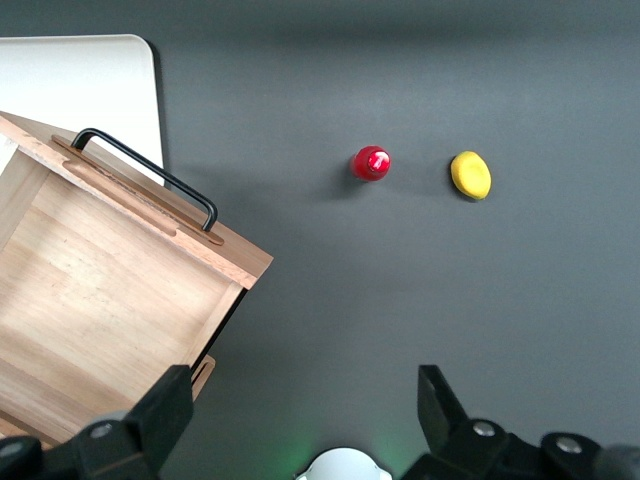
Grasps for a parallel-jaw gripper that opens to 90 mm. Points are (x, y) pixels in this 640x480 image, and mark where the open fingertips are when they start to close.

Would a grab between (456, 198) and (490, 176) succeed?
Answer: Yes

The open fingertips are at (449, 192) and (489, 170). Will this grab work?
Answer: Yes

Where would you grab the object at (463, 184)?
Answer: [[442, 178], [491, 175]]

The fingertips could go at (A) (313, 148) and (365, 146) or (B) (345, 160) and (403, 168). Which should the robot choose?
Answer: B

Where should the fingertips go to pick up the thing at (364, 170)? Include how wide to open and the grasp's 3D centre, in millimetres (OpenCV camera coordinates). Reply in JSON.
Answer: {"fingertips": [[355, 162], [394, 164]], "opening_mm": 53, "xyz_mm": [67, -103, 516]}

